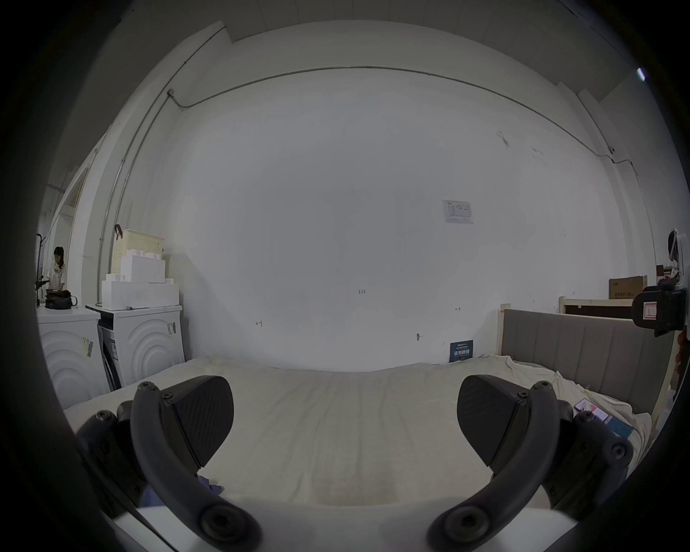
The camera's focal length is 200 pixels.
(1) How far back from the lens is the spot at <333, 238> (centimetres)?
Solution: 121.2 centimetres
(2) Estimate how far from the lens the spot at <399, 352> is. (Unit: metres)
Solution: 1.147 metres
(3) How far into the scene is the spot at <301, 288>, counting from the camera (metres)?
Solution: 1.197 metres
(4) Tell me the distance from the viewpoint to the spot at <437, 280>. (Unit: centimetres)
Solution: 117.3 centimetres
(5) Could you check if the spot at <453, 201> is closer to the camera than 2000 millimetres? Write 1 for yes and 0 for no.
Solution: 1
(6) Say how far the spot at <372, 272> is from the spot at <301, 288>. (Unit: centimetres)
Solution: 43.0 centimetres
